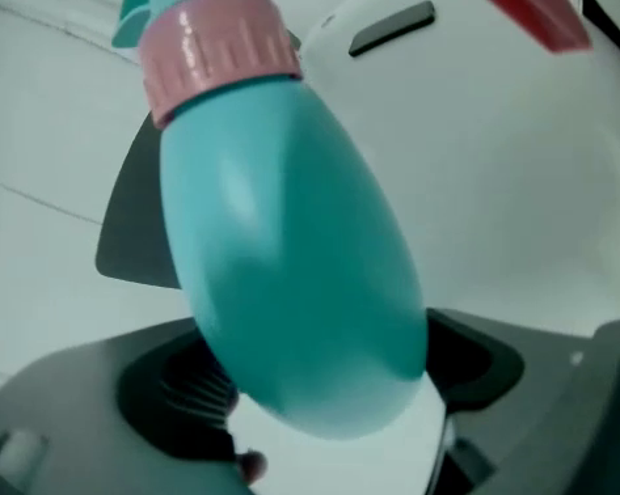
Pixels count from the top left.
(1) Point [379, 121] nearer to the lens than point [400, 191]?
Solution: No.
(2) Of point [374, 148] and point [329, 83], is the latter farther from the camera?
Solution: Yes.
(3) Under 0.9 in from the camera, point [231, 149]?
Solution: No.
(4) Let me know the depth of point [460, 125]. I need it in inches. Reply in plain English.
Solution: Estimated at 5.2 in.
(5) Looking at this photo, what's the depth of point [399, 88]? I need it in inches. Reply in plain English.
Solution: Somewhere near 7.3 in.
